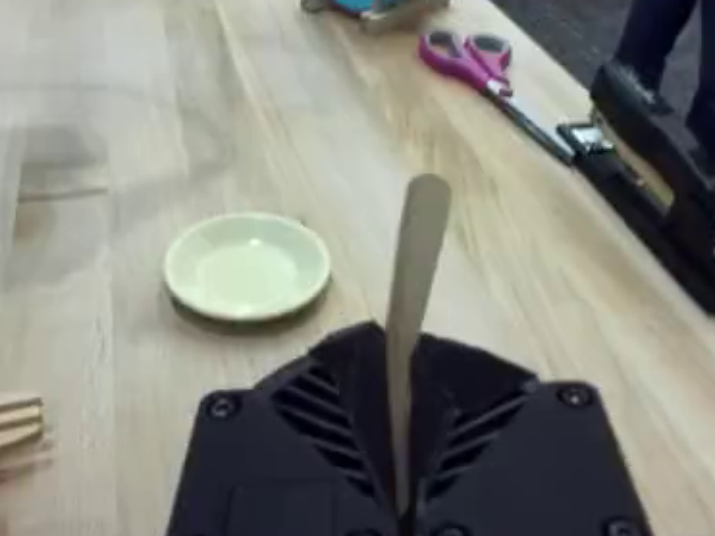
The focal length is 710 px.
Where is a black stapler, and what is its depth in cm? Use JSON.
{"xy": [640, 157], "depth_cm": 41.6}
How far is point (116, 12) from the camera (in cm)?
58.0
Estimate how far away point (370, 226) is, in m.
0.392
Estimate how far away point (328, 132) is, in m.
0.467
